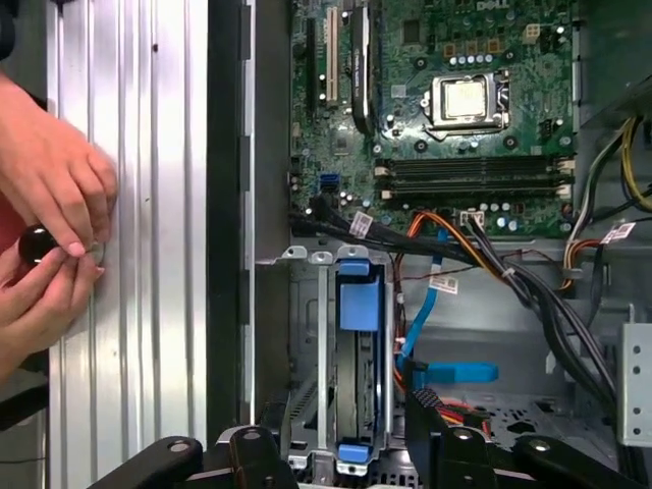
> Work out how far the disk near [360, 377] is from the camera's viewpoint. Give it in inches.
9.2 in
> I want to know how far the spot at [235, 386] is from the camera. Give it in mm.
226 mm
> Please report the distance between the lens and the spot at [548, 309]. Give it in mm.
266 mm
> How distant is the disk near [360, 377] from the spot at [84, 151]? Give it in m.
0.380 m
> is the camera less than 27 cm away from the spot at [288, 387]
No
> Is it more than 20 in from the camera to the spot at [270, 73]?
No
